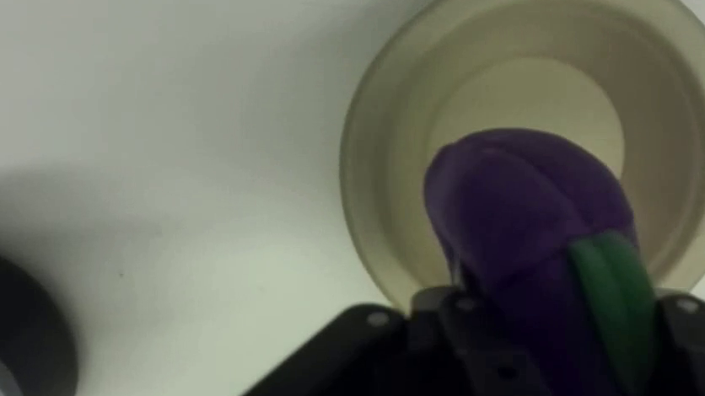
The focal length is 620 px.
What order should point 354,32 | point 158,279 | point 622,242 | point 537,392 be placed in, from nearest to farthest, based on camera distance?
1. point 537,392
2. point 622,242
3. point 354,32
4. point 158,279

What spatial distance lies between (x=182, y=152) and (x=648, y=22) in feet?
0.64

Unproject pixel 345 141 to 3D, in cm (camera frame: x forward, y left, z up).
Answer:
(23.4, 0.2, 2.1)

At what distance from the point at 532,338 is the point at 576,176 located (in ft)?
0.16

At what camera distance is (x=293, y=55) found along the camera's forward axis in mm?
261

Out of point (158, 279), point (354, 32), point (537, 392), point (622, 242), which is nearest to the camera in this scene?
point (537, 392)

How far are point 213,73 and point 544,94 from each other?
14.0 centimetres

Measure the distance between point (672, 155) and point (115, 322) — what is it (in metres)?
0.26

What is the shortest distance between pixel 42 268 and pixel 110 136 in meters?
0.07

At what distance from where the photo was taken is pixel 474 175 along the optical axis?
15.6cm

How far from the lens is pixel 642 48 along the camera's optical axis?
23.3 centimetres

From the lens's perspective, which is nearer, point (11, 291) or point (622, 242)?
point (622, 242)

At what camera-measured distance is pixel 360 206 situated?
0.791 ft

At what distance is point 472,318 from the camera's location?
12.0cm

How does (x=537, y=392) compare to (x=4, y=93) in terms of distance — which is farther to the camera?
(x=4, y=93)

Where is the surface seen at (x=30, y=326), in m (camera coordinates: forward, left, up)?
(0.255, 0.125, -0.051)

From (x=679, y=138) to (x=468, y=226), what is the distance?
142mm

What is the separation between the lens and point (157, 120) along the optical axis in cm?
27.1

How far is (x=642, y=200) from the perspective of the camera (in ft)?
0.84

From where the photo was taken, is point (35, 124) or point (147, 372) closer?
point (35, 124)

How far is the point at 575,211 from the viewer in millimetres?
141

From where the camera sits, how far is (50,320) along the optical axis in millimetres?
269

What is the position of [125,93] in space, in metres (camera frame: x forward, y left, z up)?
(0.269, 0.094, 0.044)
